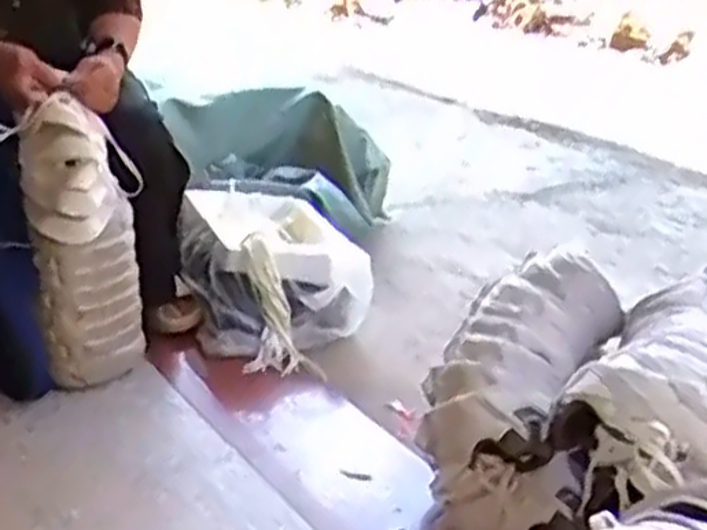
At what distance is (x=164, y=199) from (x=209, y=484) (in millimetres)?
514

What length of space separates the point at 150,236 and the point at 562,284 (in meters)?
0.736

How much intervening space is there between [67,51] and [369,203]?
0.810 m

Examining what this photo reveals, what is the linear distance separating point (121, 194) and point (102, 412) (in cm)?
34.4

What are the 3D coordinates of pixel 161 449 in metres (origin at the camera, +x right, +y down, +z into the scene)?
(-0.285, 0.274, 1.397)

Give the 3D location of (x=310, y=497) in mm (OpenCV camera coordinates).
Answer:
(-59, 325, 1320)

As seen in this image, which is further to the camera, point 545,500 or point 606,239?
point 606,239

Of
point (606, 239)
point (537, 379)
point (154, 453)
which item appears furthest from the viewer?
point (606, 239)

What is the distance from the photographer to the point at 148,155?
150.1 cm

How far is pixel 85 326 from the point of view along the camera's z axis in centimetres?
149.8

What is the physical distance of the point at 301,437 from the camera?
1434mm

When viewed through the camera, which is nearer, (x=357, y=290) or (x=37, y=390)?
(x=37, y=390)

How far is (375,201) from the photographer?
86.70 inches

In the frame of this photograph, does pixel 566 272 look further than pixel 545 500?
Yes

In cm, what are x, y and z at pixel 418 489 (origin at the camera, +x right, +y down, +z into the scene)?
(8.9, 31.0, 131.0)

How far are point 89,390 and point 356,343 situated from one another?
47.4 centimetres

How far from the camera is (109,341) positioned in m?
1.558

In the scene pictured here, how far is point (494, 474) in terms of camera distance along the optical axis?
1090mm

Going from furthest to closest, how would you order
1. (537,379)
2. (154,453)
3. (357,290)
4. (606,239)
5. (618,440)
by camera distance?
(606,239) > (357,290) > (154,453) > (537,379) > (618,440)

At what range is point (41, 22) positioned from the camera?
1627mm

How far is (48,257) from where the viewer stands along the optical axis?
4.548 ft

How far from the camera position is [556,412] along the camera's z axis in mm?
1046

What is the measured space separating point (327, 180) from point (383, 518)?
0.916 m
